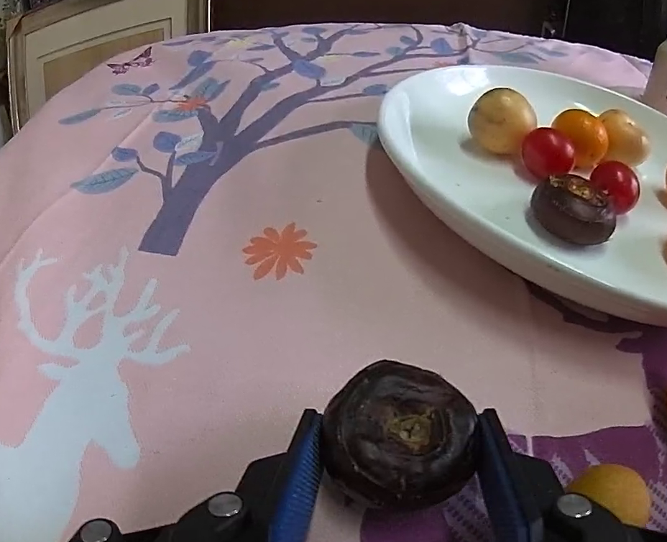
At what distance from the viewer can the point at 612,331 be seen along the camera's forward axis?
0.509 feet

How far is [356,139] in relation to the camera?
259 mm

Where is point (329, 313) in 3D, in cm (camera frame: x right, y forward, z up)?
(-0.2, 16.9, -1.6)

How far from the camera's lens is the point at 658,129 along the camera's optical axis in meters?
0.26

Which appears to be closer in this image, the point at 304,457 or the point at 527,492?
the point at 527,492

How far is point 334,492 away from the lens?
12.0cm

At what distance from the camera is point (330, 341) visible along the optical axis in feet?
0.52

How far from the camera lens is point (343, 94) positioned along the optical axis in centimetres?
31.4

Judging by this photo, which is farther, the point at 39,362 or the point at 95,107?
the point at 95,107

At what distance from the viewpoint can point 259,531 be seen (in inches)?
2.76

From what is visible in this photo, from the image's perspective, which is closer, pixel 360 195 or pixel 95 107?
pixel 360 195

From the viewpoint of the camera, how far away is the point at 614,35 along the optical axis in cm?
200.8

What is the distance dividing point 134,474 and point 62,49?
1.25m

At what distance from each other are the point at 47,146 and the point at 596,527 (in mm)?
394

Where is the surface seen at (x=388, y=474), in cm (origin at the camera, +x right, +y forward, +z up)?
(1.2, 9.7, -4.8)

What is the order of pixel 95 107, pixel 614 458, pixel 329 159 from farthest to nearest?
1. pixel 95 107
2. pixel 329 159
3. pixel 614 458

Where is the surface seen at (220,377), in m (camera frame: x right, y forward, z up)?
(-0.041, 0.151, -0.037)

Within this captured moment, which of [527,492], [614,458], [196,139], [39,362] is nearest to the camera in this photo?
[527,492]

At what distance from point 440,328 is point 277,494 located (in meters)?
0.10

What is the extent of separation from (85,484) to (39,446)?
0.03 metres

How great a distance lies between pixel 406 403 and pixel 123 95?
39.0cm

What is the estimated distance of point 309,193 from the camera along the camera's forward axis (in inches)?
8.80

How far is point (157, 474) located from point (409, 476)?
0.08 m
